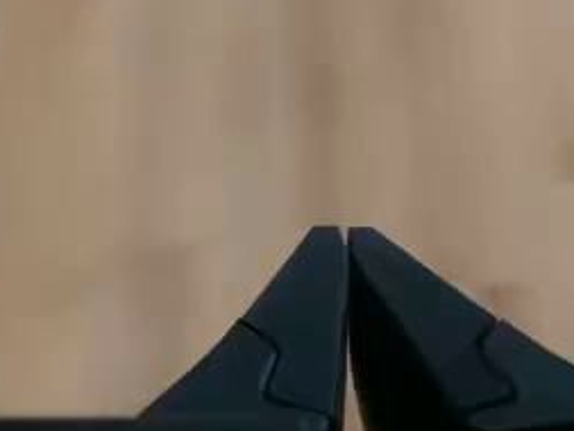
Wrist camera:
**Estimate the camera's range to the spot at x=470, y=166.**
320 millimetres.

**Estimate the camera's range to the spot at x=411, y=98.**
324 millimetres.

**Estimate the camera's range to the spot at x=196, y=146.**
309 millimetres.

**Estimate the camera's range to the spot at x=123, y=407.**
284 millimetres.

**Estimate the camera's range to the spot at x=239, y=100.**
315 millimetres.

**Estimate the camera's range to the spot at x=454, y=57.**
331 millimetres.

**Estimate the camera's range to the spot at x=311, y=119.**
317 millimetres.

